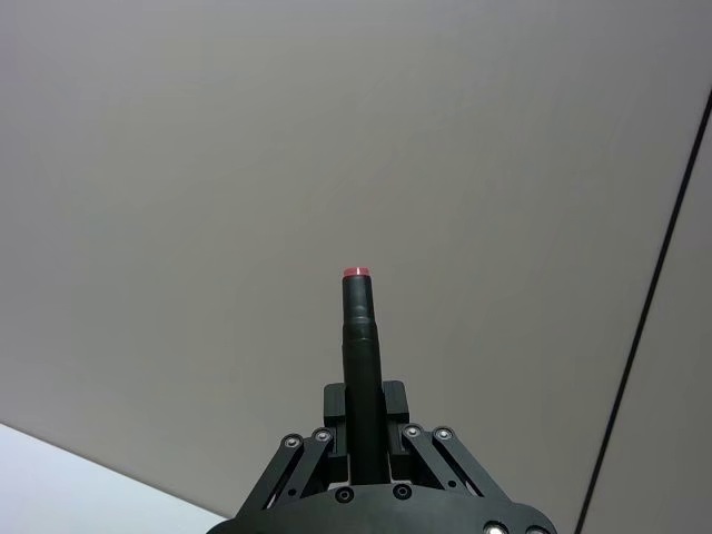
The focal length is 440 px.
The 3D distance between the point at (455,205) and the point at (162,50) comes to 276 millimetres.
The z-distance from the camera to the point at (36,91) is 405 millimetres.
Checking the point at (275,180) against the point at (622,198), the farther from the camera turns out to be the point at (275,180).
